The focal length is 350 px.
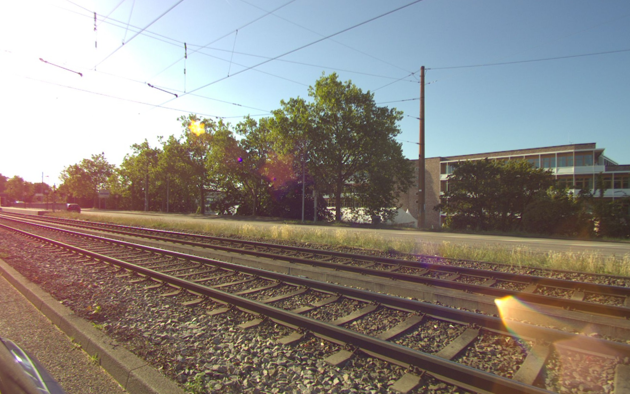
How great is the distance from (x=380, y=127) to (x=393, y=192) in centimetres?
724

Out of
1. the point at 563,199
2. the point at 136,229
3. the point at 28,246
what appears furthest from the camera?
the point at 563,199

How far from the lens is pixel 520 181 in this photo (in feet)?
97.0

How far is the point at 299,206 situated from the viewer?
39.8 metres

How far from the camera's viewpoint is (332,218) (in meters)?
40.7

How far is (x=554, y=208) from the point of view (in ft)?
68.7

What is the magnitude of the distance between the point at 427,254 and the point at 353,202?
32.2m

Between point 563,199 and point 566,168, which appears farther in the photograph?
point 566,168

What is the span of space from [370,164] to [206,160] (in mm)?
24836

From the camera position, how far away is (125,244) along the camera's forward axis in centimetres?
1122

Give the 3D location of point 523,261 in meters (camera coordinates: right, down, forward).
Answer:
(4.81, 1.44, 8.10)

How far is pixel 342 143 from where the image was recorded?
31213 mm

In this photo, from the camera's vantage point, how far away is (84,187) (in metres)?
76.0

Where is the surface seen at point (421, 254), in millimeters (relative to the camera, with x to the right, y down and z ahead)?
(2780, 1472, 9162)

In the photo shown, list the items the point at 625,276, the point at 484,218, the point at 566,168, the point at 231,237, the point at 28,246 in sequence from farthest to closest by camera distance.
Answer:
the point at 566,168
the point at 484,218
the point at 231,237
the point at 28,246
the point at 625,276

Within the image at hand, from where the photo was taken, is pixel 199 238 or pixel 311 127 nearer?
pixel 199 238

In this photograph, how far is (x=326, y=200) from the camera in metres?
40.6

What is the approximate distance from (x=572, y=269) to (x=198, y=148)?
45940mm

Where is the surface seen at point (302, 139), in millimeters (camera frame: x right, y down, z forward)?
(-1268, -5313, 33269)

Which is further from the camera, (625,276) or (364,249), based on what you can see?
(364,249)

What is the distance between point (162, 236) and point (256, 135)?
80.6 ft

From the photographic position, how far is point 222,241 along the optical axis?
42.3ft

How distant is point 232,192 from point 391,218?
25.1 metres
